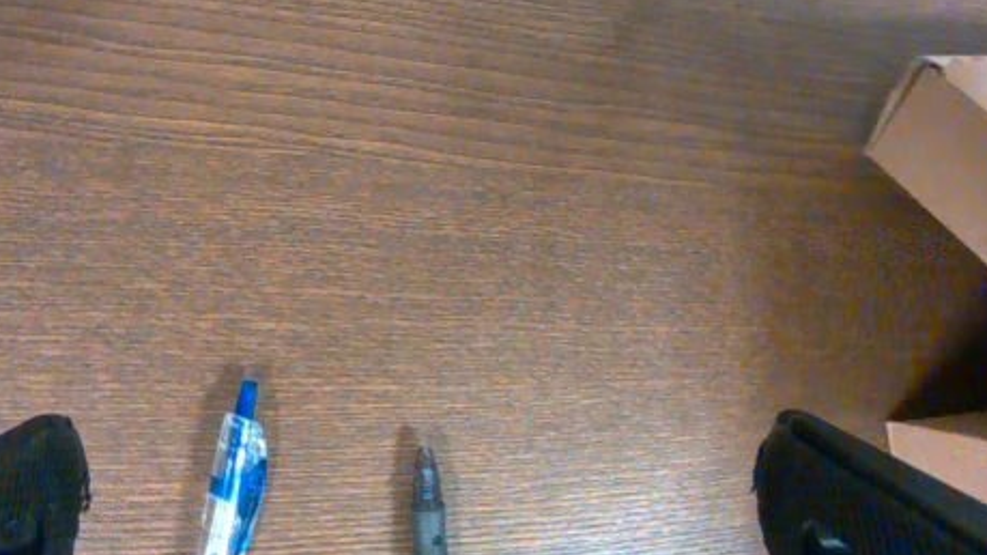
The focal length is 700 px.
Ignoring sideways offset, the blue pen at 241,452 is ahead of the fingertips along the approach axis by 8.0 cm.
Ignoring sideways offset, the dark grey pen at 426,504 is ahead of the fingertips along the approach axis by 8.3 cm.
The blue pen at 241,452 is positioned to the gripper's left.
The up/down offset of the dark grey pen at 426,504 from the tool axis, in the tool frame, is 10.7 cm down.
